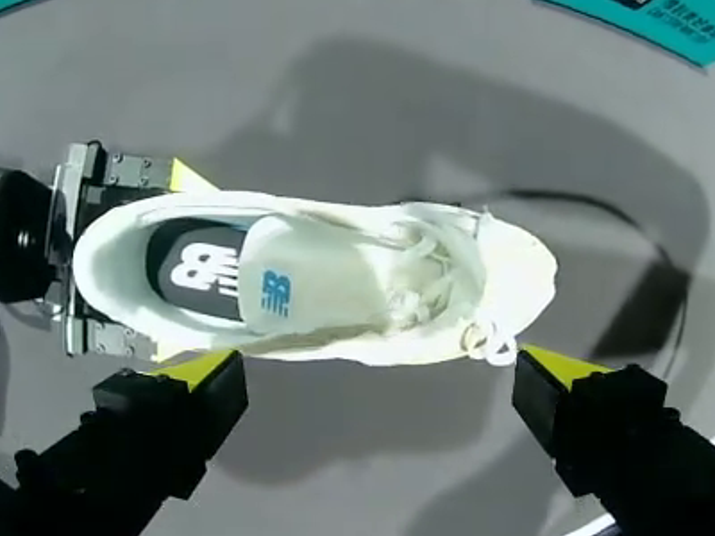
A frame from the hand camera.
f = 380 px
Does the shoe located at (267, 276) surpass 0.1m in width? Answer: no
nearer the camera? the black insole or the white tongue Answer: white tongue
